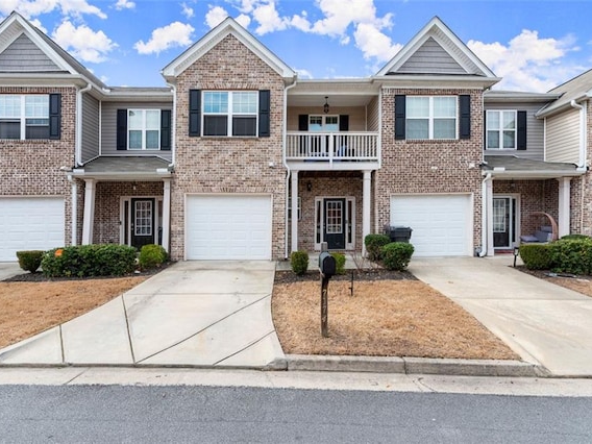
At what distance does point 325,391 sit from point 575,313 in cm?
552

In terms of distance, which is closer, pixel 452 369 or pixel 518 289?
pixel 452 369

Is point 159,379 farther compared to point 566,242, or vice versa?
point 566,242

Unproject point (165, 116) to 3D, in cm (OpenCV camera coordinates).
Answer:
(-501, -405, 1398)

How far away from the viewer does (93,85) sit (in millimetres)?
12689

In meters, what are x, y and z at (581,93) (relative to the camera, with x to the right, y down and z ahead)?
(9.91, -4.48, 12.73)

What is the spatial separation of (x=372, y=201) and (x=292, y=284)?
19.6ft

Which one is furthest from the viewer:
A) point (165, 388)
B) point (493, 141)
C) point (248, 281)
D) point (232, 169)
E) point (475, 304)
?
point (493, 141)

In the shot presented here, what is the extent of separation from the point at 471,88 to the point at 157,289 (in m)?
11.9

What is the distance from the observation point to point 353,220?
14585 mm

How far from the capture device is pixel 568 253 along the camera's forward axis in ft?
32.2

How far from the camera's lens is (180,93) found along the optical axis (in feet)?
39.8

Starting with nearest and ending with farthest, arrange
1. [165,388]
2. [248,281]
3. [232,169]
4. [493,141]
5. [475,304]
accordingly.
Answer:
[165,388]
[475,304]
[248,281]
[232,169]
[493,141]

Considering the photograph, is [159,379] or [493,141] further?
[493,141]

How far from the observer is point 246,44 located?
12.1 meters

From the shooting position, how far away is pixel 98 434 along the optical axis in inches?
129

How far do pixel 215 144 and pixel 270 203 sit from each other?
2.70 metres

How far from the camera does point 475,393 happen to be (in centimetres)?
405

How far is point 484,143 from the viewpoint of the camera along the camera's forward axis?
46.4ft

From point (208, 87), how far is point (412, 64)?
7102 mm

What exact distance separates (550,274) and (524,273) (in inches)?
22.9

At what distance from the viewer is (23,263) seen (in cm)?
1004

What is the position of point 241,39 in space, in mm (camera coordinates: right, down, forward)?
(-1819, -6068, 12112)
